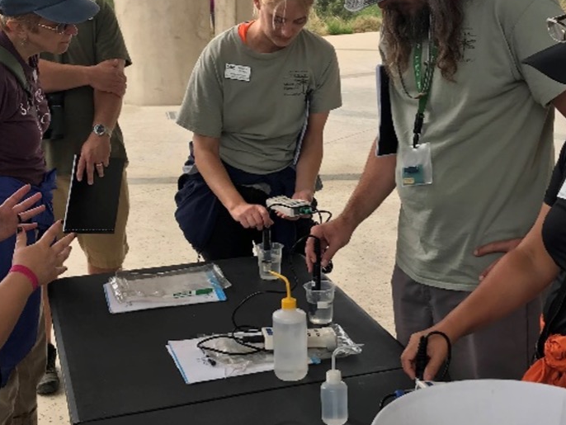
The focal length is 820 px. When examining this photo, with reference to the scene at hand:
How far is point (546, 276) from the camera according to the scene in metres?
1.77

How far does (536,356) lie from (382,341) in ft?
1.32

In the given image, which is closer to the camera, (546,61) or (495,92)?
(546,61)

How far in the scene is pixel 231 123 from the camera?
289 cm

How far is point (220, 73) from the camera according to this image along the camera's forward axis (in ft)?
9.29

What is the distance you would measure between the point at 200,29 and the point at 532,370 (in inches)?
362

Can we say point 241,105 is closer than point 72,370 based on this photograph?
No

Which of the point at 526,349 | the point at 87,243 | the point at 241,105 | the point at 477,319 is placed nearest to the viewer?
the point at 477,319

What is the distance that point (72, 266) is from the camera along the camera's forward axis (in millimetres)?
5048

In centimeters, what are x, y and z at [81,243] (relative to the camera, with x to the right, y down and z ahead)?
(-92, 14, 372)

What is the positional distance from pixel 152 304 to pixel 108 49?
1.61 m

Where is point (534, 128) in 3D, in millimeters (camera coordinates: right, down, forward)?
(660, -222, 2139)

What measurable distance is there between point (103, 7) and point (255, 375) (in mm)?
2190

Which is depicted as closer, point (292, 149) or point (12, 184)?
point (12, 184)

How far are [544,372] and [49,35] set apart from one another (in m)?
1.82

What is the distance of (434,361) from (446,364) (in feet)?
0.23

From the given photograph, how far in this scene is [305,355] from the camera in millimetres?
1852

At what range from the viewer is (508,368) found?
85.7 inches

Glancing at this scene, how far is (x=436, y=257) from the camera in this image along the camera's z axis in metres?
2.21

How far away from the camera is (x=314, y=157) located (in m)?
2.99

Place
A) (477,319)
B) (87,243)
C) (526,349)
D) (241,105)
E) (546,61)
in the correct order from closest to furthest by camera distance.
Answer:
1. (546,61)
2. (477,319)
3. (526,349)
4. (241,105)
5. (87,243)

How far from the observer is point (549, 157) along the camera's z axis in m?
2.22

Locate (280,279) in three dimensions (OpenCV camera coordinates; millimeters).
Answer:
(-9, 206, 2525)
